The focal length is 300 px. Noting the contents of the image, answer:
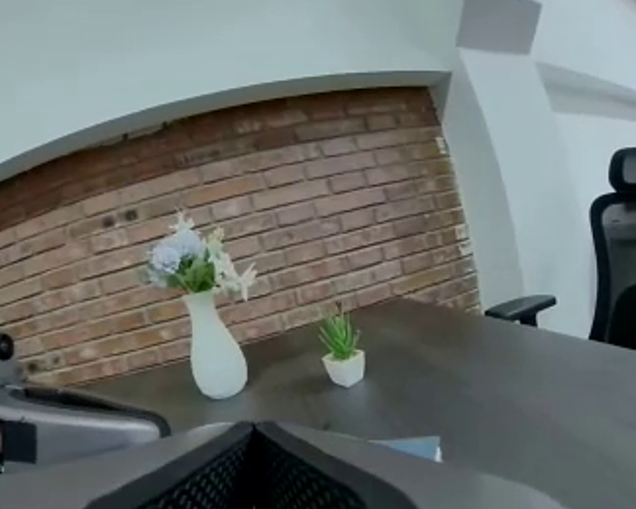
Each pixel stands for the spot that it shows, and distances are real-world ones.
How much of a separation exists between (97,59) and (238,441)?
36.63 inches

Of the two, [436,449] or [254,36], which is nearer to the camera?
[436,449]

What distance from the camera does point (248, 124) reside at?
82.2 cm

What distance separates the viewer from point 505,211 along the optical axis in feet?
2.85

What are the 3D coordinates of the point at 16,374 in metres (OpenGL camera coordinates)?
(-0.181, -0.072, -0.114)

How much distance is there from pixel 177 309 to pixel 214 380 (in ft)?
1.14

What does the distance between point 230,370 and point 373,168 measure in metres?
0.74

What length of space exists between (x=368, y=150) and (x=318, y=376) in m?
0.71

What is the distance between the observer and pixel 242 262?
2.642ft

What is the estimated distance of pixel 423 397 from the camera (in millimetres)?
377

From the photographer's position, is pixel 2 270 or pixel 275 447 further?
pixel 2 270

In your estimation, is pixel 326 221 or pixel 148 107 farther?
pixel 326 221

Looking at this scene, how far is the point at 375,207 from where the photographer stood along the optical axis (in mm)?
930

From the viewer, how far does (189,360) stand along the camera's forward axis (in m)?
0.73

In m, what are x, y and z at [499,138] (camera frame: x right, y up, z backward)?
(0.567, 0.357, -0.852)

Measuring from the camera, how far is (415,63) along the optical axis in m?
0.85

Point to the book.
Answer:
(415, 447)

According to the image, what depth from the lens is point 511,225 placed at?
0.86 m
